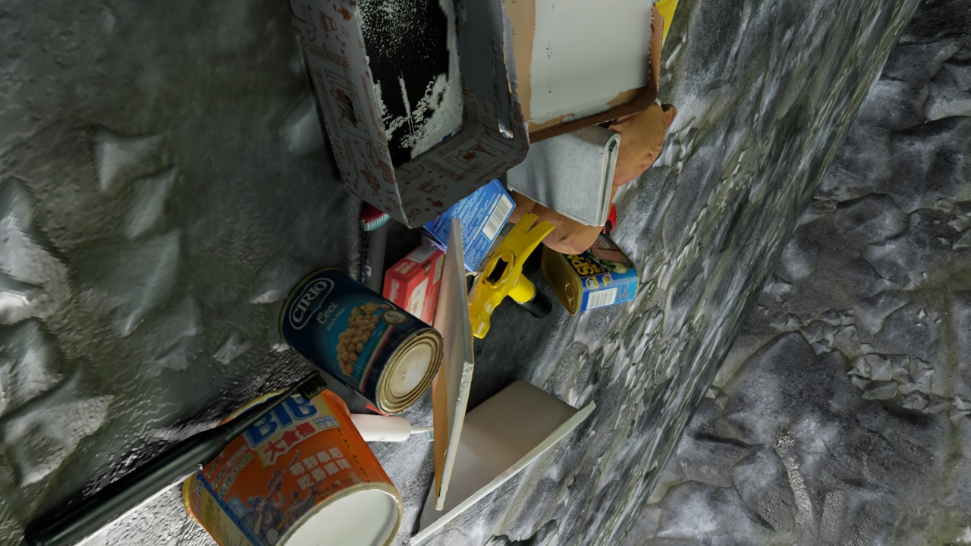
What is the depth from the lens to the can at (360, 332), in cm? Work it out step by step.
Edge pixels: (287, 295), (430, 384)
Real size across the line of sight ≈ 13.2 cm
Size in the image = √((430 - 287)² + (384 - 295)²) = 168 px
Focal length ≈ 700 px
Distance = focal length × real size / size in the image = 700 × 13.2 / 168 = 55.0 cm
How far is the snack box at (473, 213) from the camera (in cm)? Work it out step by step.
Edge pixels: (421, 231), (503, 176)
Real size across the line of sight ≈ 9.1 cm
Size in the image = √((503 - 421)² + (231 - 176)²) = 99 px
Distance = focal length × real size / size in the image = 700 × 9.1 / 99 = 64.3 cm
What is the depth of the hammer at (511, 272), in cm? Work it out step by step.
Edge pixels: (552, 224), (474, 336)
Real size across the line of sight ≈ 14.9 cm
Size in the image = √((552 - 474)² + (336 - 224)²) = 136 px
Distance = focal length × real size / size in the image = 700 × 14.9 / 136 = 76.7 cm
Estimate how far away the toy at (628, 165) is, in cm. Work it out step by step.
Edge pixels: (510, 222), (675, 107)
Real size across the line of sight ≈ 21.4 cm
Size in the image = √((675 - 510)² + (222 - 107)²) = 201 px
Distance = focal length × real size / size in the image = 700 × 21.4 / 201 = 74.5 cm
